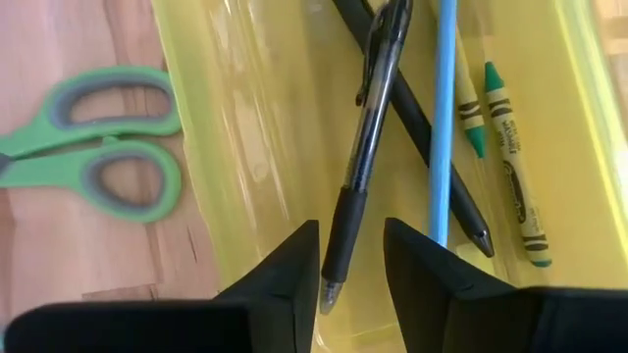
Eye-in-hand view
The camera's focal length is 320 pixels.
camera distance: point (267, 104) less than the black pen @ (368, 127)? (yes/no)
no

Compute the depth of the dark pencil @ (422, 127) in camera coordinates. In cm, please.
13.5 cm

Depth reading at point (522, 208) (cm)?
13.8 cm

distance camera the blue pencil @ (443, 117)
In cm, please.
12.6 cm

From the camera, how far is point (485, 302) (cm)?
4.9 cm

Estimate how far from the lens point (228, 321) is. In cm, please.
3.4 cm

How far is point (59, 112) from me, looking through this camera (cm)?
15.3 cm

